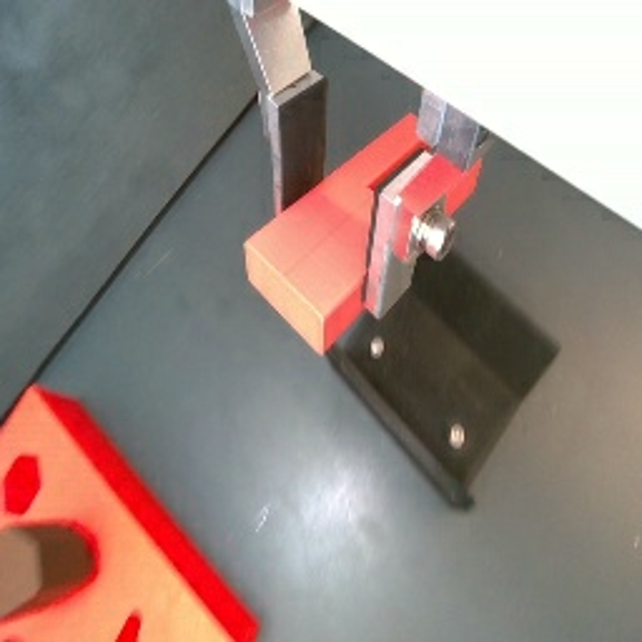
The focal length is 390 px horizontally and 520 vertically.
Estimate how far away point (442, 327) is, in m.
0.304
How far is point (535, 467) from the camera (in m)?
0.274
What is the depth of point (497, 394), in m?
0.284
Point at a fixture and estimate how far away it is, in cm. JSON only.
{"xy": [462, 379], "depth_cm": 29.2}
